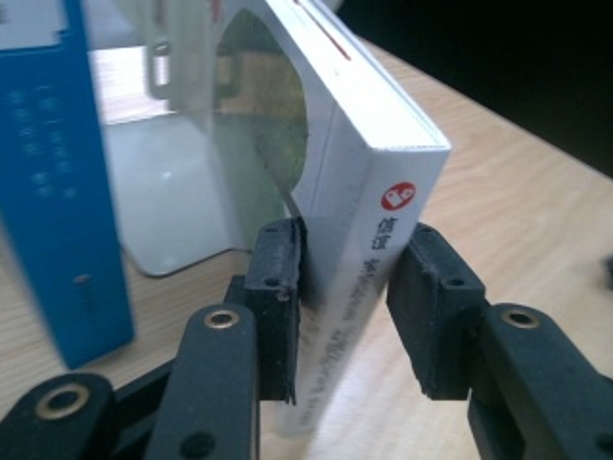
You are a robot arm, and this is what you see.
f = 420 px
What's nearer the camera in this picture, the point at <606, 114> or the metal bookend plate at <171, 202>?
metal bookend plate at <171, 202>
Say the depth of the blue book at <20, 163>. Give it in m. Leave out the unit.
0.097
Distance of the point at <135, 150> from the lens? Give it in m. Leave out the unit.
0.257
